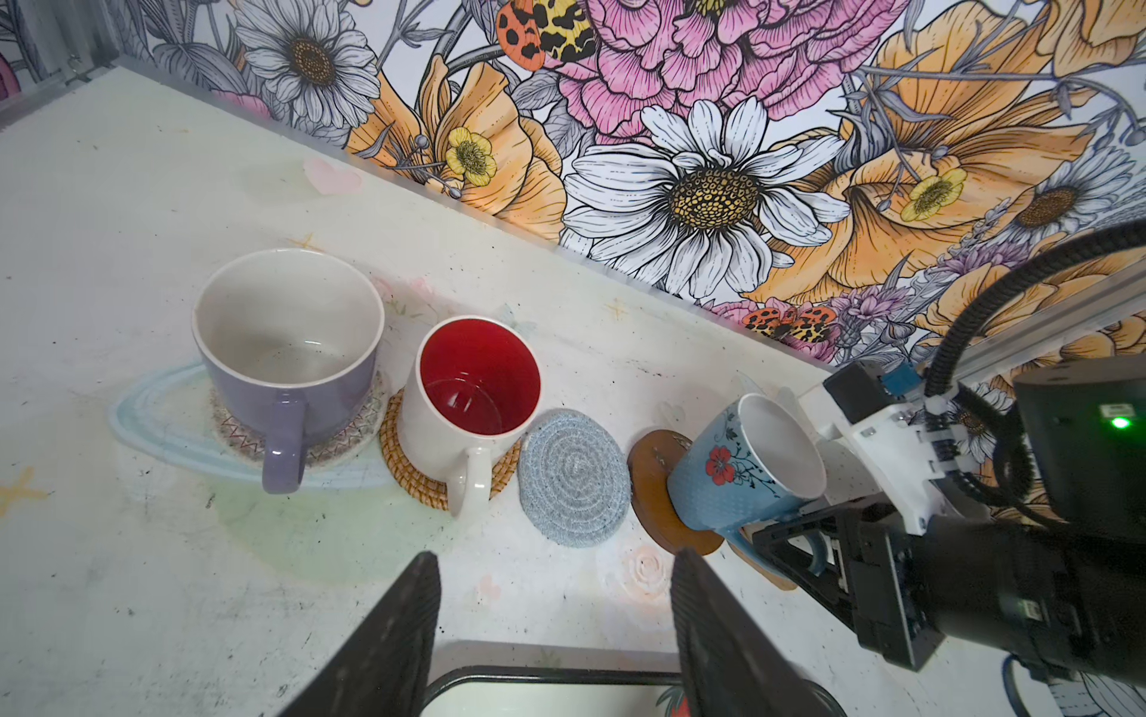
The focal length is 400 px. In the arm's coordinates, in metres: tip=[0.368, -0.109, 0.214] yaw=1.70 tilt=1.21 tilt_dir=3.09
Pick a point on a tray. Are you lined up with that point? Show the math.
Tray: pixel (558, 676)
Spot straight below the gripper: (403, 659)
Offset right in the image ≈ 0.091 m
Offset up in the image ≈ -0.007 m
Image right, in the arm's axes = (cos(yaw), sin(yaw)) = (cos(1.70), sin(1.70)) = (-0.129, 0.992)
Image up, in the arm's axes = (-sin(yaw), cos(yaw)) = (-0.992, -0.129)
Move = offset right × image right + offset up × image up = 0.091 × (-0.129, 0.992) + (-0.007) × (-0.992, -0.129) = (-0.005, 0.091) m
Goal = tip + move = (0.368, -0.109) + (-0.005, 0.091) = (0.363, -0.018) m
Distance to move = √((-0.005)² + 0.091²) = 0.091 m
Lined up (within 0.02 m)? 0.091 ≥ 0.02, so no
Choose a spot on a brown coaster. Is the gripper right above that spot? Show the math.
Brown coaster: pixel (654, 496)
Spot straight below the gripper: (403, 659)
Offset right in the image ≈ 0.187 m
Offset up in the image ≈ 0.113 m
Image right, in the arm's axes = (cos(yaw), sin(yaw)) = (cos(1.70), sin(1.70)) = (-0.129, 0.992)
Image up, in the arm's axes = (-sin(yaw), cos(yaw)) = (-0.992, -0.129)
Move = offset right × image right + offset up × image up = 0.187 × (-0.129, 0.992) + 0.113 × (-0.992, -0.129) = (-0.136, 0.171) m
Goal = tip + move = (0.368, -0.109) + (-0.136, 0.171) = (0.232, 0.062) m
Distance to move = √((-0.136)² + 0.171²) = 0.218 m
Lined up (within 0.02 m)? 0.218 ≥ 0.02, so no
